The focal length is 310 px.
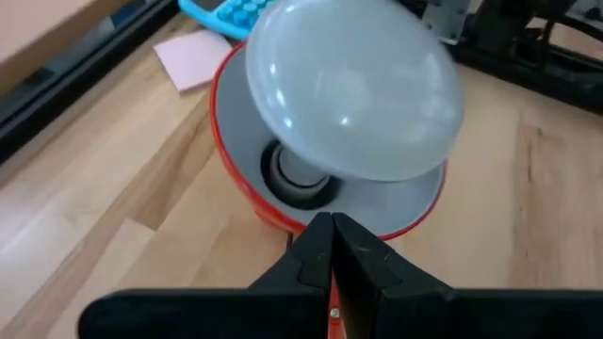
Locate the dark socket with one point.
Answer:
[297, 179]

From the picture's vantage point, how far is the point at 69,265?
0.225 meters

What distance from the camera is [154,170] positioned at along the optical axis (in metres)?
0.269

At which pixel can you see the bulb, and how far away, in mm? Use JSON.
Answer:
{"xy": [353, 86], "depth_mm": 117}

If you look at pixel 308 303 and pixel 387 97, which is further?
pixel 387 97

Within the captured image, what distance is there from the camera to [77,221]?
0.241 meters

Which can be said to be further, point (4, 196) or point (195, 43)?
point (195, 43)

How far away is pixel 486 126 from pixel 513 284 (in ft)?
0.552

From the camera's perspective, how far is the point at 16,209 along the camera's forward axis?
0.792 ft

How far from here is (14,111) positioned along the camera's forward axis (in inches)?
10.44

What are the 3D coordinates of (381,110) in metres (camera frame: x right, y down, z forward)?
(0.029, -0.024, 0.116)

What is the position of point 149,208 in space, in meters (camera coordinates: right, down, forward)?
(-0.128, 0.030, 0.252)

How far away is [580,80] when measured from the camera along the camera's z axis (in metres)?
0.348

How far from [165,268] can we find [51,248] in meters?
0.089

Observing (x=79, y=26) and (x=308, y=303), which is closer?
(x=308, y=303)

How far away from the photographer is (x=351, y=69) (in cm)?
11.9

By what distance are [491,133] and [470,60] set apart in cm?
10.3

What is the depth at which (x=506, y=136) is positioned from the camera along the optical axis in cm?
32.9

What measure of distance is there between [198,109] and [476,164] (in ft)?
0.937
